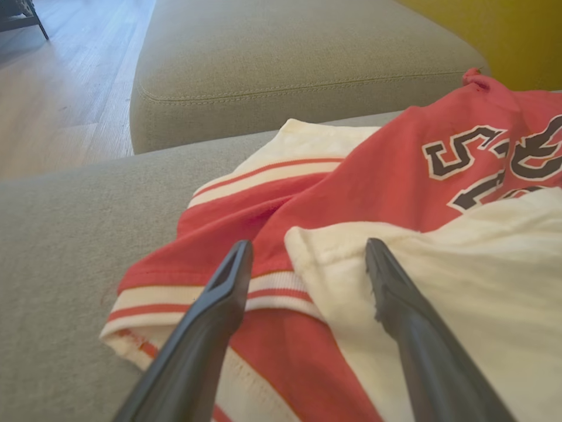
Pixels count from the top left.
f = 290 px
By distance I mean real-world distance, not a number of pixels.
The distance from the spot at pixel 280,337 to the spot at pixel 187,85 is 355 millimeters.
As for the spot at pixel 187,85 and the spot at pixel 245,221, the farther away is the spot at pixel 187,85.
Along the camera's viewing axis, the spot at pixel 282,19 is 474 millimeters out.
The spot at pixel 219,319 lies at roughly 78 millimeters from the camera.
